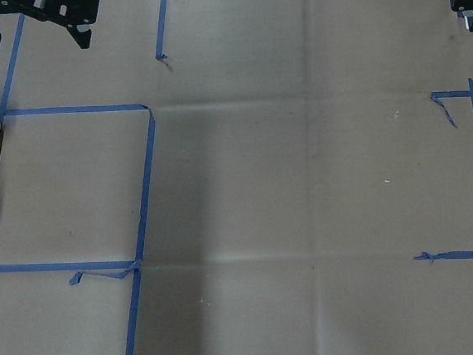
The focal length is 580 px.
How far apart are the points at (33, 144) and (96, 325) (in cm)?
28.9
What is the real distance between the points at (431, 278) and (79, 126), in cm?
56.4
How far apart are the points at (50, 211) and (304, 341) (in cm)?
40.4
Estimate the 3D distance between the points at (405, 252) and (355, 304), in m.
0.096
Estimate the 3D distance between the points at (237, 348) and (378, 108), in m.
0.389
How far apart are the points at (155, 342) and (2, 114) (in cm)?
43.0
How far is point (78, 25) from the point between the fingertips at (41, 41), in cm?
6.3
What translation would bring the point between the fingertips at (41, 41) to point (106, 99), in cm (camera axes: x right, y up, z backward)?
-4.6, -5.2, -33.3
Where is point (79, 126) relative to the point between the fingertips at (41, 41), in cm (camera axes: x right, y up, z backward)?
-8.2, -9.4, -31.8
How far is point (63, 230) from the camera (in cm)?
82.4
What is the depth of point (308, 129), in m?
0.865
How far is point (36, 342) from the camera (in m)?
0.764
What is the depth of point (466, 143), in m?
0.840
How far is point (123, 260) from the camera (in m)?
0.797
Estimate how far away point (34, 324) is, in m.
0.771
